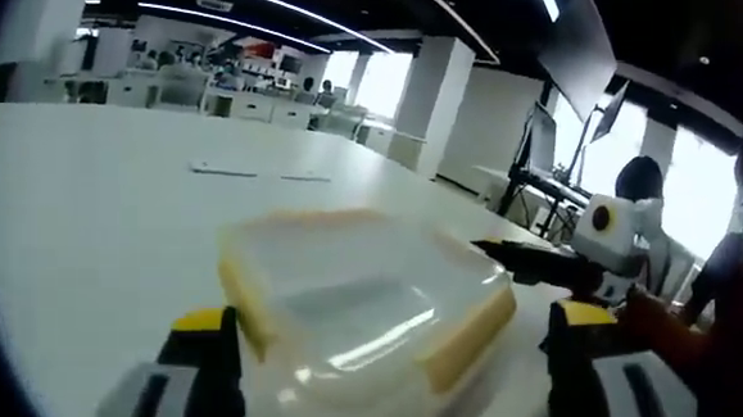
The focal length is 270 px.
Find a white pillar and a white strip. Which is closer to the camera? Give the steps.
White pillar: pixel (442, 68), depth ~ 446.4 cm
White strip: pixel (267, 30), depth ~ 539.5 cm
Compare the depths: 446.4 < 539.5
Closer to the camera: white pillar
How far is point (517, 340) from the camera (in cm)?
24.1
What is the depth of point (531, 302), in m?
0.33
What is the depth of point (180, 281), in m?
0.17
